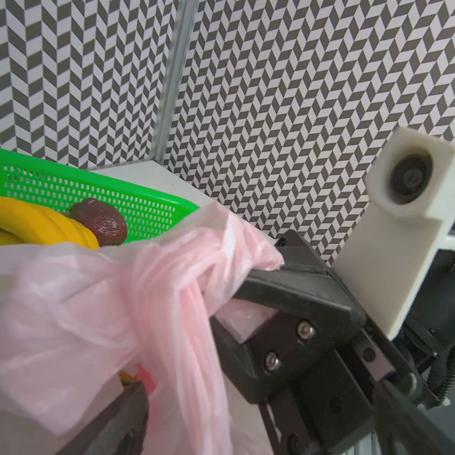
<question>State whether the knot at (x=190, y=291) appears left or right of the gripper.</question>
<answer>Left.</answer>
